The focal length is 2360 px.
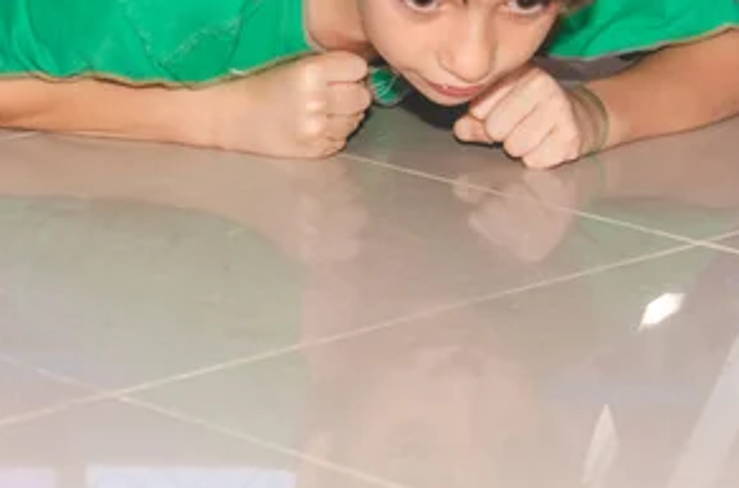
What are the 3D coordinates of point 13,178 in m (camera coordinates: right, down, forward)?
(-0.24, -0.04, 1.57)

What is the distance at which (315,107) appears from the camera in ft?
5.23

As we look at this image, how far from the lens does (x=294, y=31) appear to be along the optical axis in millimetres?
1613

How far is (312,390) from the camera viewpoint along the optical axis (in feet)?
3.96

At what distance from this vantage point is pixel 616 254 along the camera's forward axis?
144cm

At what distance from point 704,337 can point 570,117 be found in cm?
34

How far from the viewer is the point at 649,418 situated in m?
1.18

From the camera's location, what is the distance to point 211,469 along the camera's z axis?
111 centimetres

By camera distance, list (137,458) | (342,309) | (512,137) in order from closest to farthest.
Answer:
(137,458) → (342,309) → (512,137)

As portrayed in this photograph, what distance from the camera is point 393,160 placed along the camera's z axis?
64.9 inches

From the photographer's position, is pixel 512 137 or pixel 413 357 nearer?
pixel 413 357

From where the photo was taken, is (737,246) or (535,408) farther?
(737,246)

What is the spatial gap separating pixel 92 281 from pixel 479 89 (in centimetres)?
28

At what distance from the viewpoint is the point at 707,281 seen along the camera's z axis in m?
1.39

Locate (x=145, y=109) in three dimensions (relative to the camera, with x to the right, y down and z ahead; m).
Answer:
(-0.16, -0.09, 1.64)

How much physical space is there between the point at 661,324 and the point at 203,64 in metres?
0.45

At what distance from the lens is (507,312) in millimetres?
1332

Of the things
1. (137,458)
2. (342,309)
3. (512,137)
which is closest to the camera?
(137,458)

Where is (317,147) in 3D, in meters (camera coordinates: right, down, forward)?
(-0.04, -0.07, 1.62)

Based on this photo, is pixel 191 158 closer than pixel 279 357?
No

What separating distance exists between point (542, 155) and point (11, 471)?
61 centimetres

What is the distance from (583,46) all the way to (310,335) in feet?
1.53

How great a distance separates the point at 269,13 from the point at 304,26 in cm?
3
